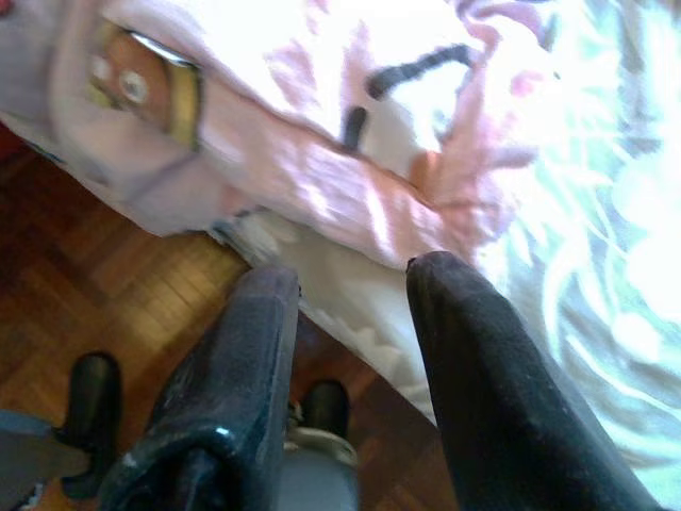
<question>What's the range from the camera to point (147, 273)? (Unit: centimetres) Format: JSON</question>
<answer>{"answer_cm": 68.3}</answer>
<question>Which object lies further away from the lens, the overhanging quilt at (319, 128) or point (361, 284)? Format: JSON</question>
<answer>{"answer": "point (361, 284)"}</answer>
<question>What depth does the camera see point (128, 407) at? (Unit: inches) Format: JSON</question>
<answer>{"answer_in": 26.2}</answer>
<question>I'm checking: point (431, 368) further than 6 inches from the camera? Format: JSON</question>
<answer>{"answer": false}</answer>
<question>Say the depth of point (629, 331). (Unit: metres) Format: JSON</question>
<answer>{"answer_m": 0.239}</answer>
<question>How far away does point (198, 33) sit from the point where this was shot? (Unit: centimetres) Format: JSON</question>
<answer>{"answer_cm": 18.4}</answer>
